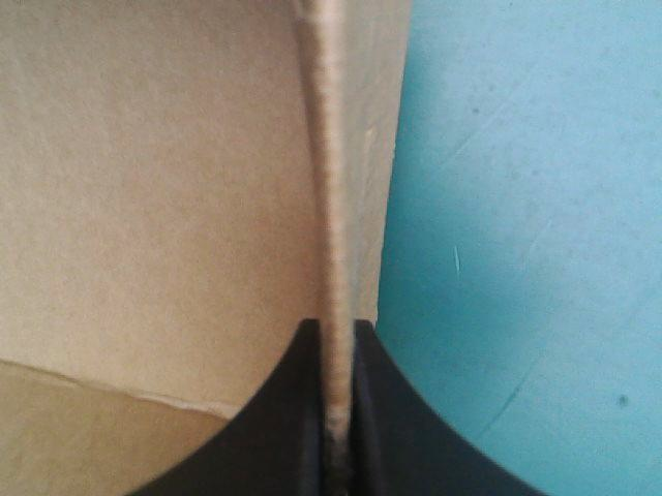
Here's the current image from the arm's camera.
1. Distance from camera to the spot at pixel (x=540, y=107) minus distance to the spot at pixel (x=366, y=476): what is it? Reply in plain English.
The depth gap between the spot at pixel (x=366, y=476) and the farther spot at pixel (x=540, y=107) is 0.117 meters.
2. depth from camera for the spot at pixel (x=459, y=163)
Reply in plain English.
In camera coordinates, the spot at pixel (x=459, y=163) has a depth of 0.187 meters.
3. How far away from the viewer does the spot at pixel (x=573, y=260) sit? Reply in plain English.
The distance between the lens and the spot at pixel (x=573, y=260) is 0.181 meters.
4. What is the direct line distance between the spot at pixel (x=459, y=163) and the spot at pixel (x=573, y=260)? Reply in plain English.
Measured point to point, the spot at pixel (x=459, y=163) and the spot at pixel (x=573, y=260) are 0.052 meters apart.
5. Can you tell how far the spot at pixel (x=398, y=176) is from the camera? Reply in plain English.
Measured from the camera, the spot at pixel (x=398, y=176) is 0.190 meters away.
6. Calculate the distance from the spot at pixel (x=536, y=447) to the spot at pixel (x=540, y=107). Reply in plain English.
The vector from the spot at pixel (x=536, y=447) to the spot at pixel (x=540, y=107) has a length of 0.122 meters.
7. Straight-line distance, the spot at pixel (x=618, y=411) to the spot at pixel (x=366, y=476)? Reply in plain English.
As the crow flies, the spot at pixel (x=618, y=411) to the spot at pixel (x=366, y=476) is 0.156 meters.
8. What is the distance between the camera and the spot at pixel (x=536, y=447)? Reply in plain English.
The camera is separated from the spot at pixel (x=536, y=447) by 0.187 meters.
